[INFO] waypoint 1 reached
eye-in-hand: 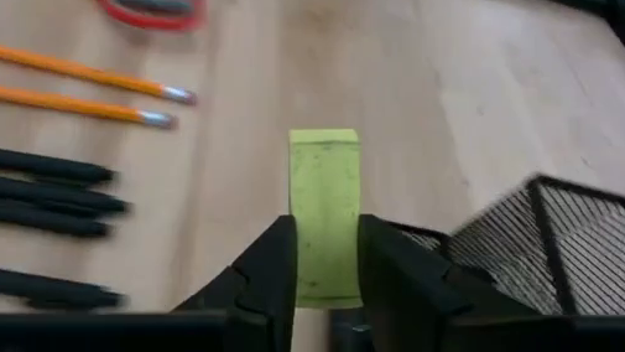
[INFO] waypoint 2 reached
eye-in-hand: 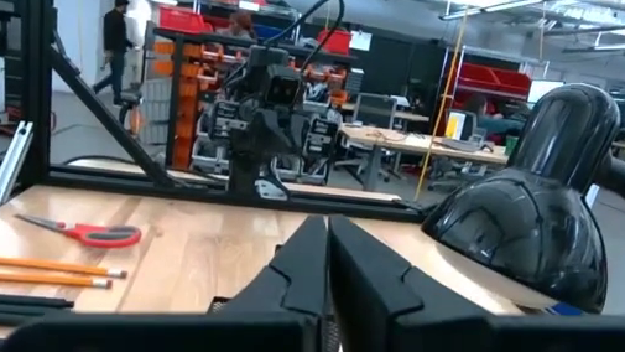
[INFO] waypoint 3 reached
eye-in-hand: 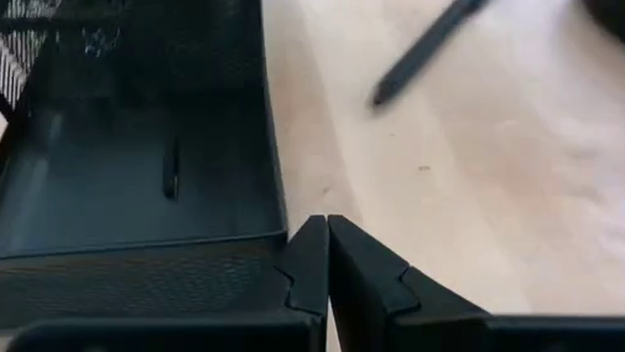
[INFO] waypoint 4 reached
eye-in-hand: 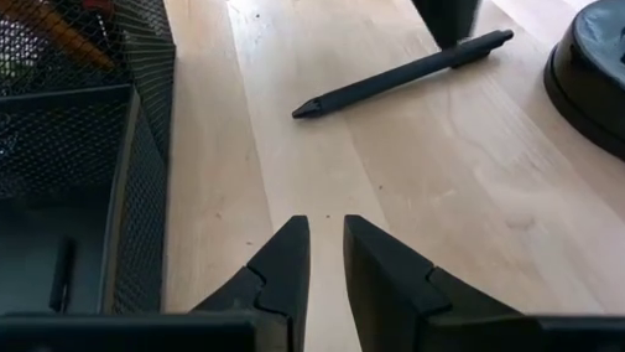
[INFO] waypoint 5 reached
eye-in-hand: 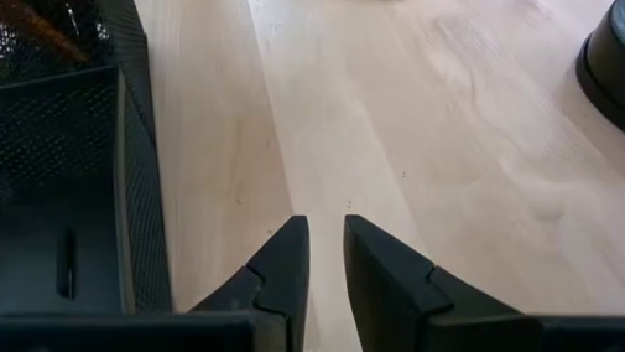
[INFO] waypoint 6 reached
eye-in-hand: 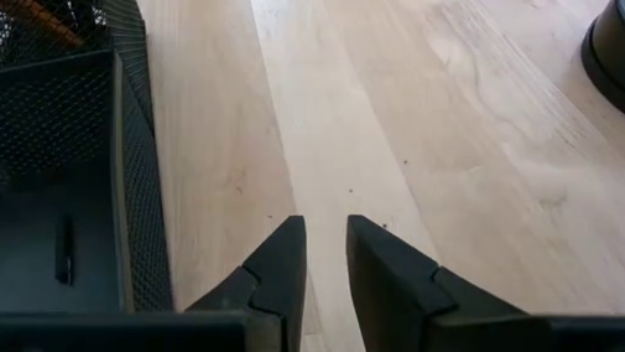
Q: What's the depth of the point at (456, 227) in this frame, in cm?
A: 15.6
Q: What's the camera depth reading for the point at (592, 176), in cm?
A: 17.2
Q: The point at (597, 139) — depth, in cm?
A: 18.5
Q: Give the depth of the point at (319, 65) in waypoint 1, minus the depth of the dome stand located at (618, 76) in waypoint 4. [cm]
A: 12.1
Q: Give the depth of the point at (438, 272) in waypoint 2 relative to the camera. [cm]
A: 60.2
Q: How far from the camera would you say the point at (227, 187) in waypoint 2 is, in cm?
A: 73.1
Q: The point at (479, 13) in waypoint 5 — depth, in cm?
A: 26.3
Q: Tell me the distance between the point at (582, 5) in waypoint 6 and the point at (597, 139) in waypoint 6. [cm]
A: 11.9
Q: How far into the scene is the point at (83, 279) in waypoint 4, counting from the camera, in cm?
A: 14.7
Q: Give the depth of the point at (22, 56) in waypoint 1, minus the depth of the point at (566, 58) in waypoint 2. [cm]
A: -462.6
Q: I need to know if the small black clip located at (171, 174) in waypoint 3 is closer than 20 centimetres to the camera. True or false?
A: true
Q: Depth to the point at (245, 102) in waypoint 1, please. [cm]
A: 26.8
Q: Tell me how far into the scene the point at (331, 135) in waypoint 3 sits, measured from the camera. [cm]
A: 17.0
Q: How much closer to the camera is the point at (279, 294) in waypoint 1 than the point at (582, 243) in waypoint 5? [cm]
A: 9.0
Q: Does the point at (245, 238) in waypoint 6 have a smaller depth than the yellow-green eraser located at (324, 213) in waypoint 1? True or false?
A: false
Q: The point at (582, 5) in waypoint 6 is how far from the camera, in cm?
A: 25.3
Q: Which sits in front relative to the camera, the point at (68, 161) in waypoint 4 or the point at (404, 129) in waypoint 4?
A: point at (68, 161) in waypoint 4
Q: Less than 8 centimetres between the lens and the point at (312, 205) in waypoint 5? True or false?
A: false
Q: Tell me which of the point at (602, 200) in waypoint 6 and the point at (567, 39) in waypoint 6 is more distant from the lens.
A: point at (567, 39) in waypoint 6
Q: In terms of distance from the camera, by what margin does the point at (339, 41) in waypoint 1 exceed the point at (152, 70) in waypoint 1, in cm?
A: 7.9
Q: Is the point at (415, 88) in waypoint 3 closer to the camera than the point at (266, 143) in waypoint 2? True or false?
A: true
